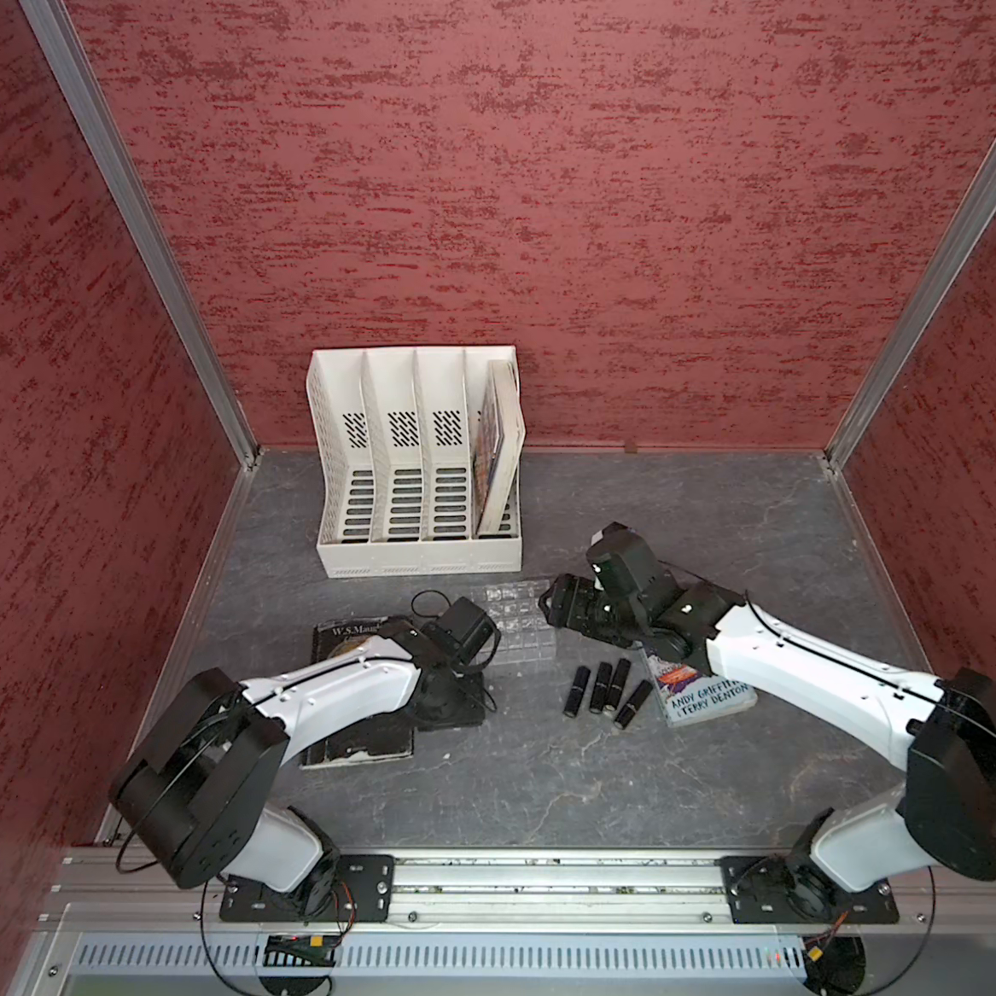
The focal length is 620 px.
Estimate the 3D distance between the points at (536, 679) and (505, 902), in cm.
29.0
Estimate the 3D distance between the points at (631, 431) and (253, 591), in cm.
75.8
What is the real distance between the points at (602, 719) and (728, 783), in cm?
18.7
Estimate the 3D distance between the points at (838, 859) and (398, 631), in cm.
50.0
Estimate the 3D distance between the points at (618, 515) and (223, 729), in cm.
79.2
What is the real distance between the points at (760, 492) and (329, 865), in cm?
94.0
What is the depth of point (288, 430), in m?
1.243
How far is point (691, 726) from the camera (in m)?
0.887
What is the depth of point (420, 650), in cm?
63.8
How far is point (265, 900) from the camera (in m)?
0.742
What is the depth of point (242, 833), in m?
0.461
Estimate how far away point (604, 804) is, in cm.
82.5
